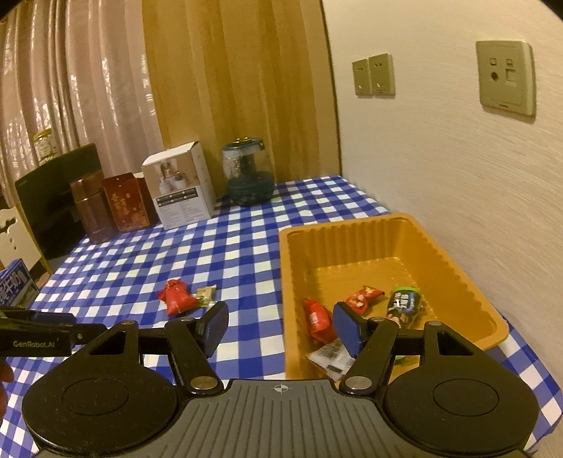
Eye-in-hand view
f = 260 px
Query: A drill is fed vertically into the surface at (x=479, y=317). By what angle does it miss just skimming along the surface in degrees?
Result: 9
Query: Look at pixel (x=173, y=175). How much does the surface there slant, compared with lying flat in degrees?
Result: 89
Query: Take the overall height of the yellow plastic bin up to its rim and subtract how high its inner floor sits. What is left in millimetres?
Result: 67
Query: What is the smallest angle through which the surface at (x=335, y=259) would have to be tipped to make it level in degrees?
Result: 73
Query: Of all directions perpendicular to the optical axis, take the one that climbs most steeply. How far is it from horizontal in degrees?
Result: 62
